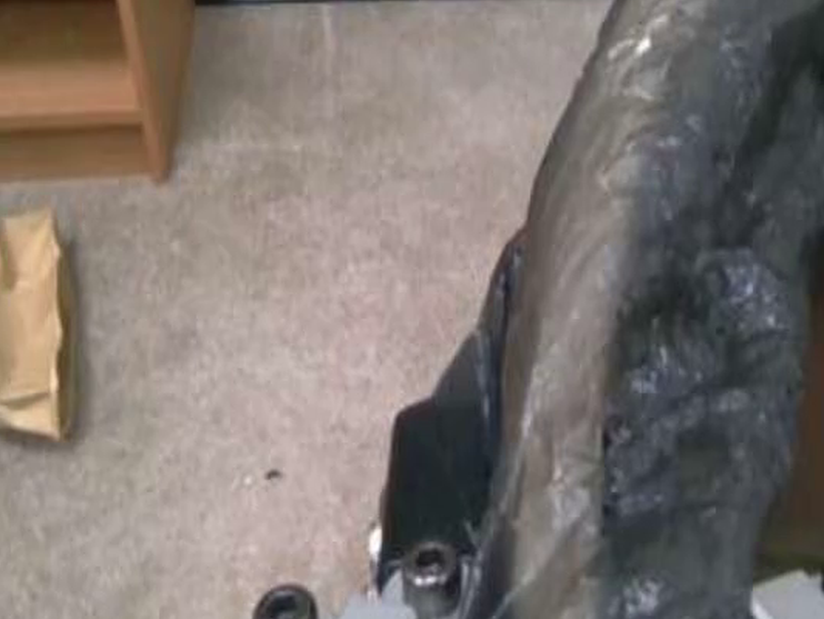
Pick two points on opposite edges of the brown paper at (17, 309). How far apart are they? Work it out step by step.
Physical size ≈ 19.4 cm
Edges: (16, 216), (20, 431)
Size in pixels = √((20 − 16)² + (431 − 216)²) = 215 px
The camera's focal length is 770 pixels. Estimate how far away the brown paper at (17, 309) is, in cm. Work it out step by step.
Distance from the camera = focal length × physical size / size in pixels = 770 × 19.4 / 215 = 69.5 cm
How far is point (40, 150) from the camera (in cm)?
86.6
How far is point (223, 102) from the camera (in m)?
0.99
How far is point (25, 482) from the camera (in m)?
0.66
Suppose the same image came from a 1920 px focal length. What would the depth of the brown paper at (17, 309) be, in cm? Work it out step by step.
Distance from the camera = focal length × physical size / size in pixels = 1920 × 19.4 / 215 = 173.2 cm
